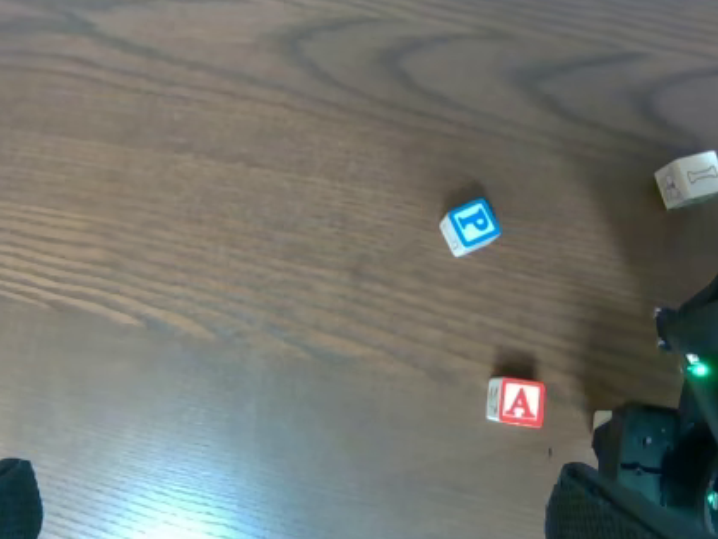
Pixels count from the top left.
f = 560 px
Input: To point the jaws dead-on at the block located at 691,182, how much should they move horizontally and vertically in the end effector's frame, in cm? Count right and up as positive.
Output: [28.6, -2.9]
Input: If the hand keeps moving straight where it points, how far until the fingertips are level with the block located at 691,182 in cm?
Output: 31.5
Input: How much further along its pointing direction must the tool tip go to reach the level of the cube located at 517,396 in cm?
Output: 23.7
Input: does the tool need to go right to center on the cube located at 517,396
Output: yes
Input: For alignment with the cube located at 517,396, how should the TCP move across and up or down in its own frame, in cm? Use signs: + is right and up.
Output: [15.6, -15.6]
